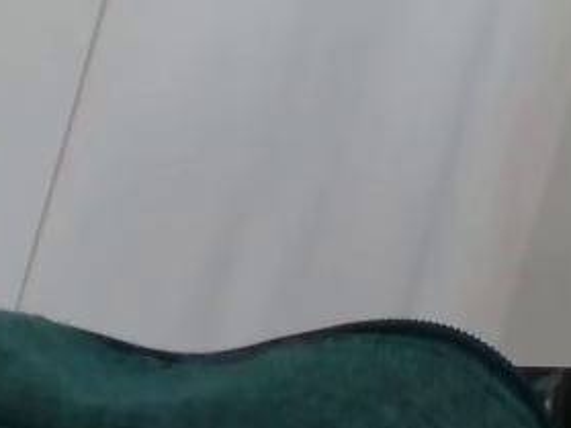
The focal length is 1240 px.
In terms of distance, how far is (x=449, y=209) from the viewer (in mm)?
1336

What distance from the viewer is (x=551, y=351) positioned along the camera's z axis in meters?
1.743

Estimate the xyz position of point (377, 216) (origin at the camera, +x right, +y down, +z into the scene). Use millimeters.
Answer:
(83, 2, 1128)

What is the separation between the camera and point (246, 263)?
35.68 inches

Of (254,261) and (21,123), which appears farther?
(254,261)

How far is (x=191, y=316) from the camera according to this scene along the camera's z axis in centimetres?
84.6

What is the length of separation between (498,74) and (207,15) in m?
0.663

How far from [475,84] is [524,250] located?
0.502 metres

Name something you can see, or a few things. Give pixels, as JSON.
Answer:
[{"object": "zip", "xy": [400, 326]}]

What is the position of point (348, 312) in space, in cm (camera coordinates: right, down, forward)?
(5.7, 8.9, 112.1)

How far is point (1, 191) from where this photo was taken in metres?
0.630

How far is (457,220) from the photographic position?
137.1 centimetres

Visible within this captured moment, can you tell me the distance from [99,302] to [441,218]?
25.10 inches

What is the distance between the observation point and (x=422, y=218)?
1257 millimetres

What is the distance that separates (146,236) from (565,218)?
3.628ft

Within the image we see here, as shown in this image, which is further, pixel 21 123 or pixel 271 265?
pixel 271 265

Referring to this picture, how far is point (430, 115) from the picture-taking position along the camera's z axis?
119.5 cm

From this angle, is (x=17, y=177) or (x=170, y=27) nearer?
(x=17, y=177)
